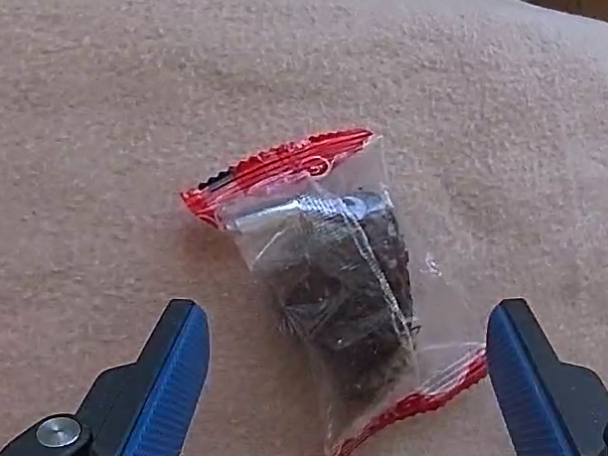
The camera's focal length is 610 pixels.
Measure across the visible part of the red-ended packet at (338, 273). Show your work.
Real size: about 8.0 cm
Endpoints: (270, 149), (416, 413)
Size in pixels = sqrt((416 - 270)^2 + (413 - 149)^2) = 302 px
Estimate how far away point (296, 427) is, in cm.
14.6
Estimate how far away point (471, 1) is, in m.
0.223
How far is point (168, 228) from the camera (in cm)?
15.4
